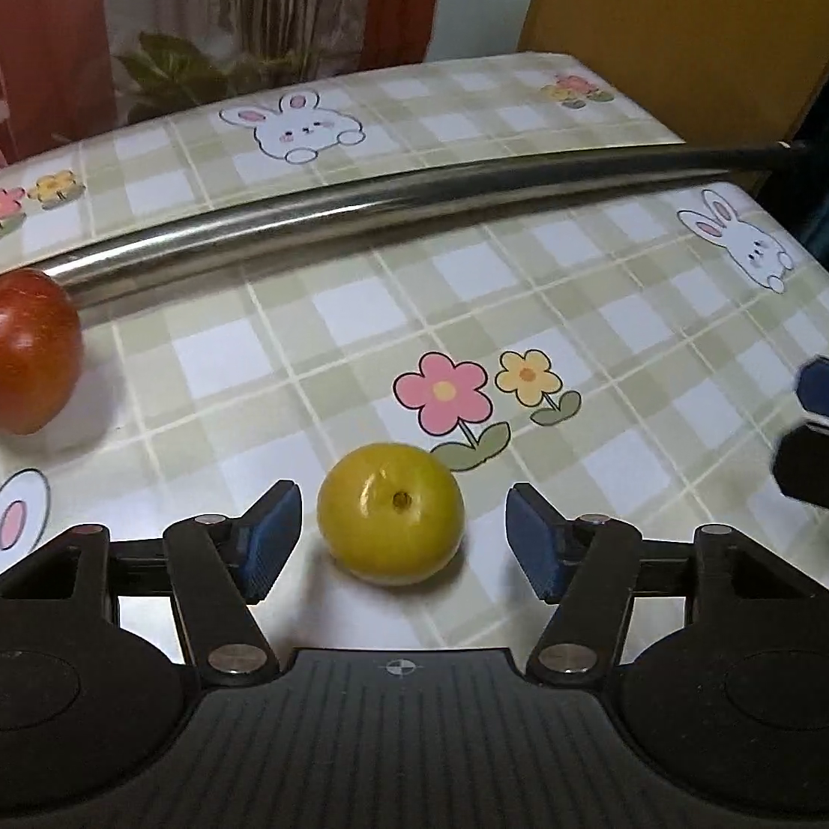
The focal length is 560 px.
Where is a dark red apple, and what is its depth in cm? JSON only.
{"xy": [6, 346], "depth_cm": 15.6}
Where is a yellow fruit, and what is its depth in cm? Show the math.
Pixel: (389, 505)
Edges: (318, 514), (464, 514)
Span in pixels = 464 - 318 = 146 px
True span ≈ 4.6 cm
Depth = focal length · true span / span in pixels = 560 · 4.6 / 146 = 17.6 cm
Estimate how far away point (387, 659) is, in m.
0.06
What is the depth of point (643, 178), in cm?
34.4
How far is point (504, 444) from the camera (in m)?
0.23
